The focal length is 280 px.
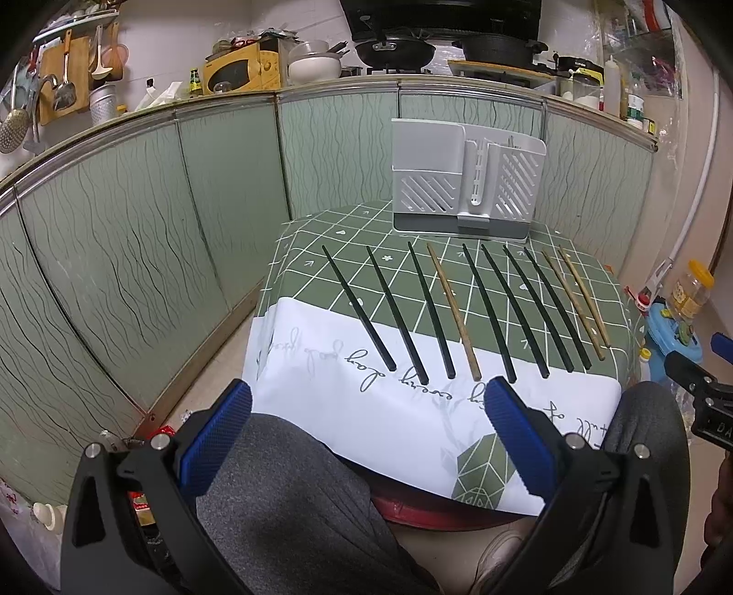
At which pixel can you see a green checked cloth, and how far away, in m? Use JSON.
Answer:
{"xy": [316, 256], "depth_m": 0.401}

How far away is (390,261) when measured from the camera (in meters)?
0.386

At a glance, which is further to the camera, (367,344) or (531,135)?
(531,135)

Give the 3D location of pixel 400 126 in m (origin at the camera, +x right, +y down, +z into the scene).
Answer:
(0.049, -0.261, 0.350)

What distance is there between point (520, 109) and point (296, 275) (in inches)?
31.66

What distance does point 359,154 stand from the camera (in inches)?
33.89

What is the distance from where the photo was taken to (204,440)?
0.067 metres

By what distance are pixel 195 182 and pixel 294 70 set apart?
536 mm

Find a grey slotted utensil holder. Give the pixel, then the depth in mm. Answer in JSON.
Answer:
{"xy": [465, 186], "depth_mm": 384}

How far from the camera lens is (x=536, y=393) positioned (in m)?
0.215

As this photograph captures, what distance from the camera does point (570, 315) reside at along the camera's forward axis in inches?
11.35

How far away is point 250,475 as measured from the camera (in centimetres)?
15.4

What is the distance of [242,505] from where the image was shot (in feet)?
0.438

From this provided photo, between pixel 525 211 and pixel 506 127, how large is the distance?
0.483 meters

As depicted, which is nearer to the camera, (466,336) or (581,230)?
(466,336)

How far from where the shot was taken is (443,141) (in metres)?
0.355

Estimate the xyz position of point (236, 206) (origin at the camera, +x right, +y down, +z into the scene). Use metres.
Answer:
(-0.420, -0.319, 0.802)

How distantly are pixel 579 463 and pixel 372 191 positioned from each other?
992 millimetres

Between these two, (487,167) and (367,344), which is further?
(487,167)
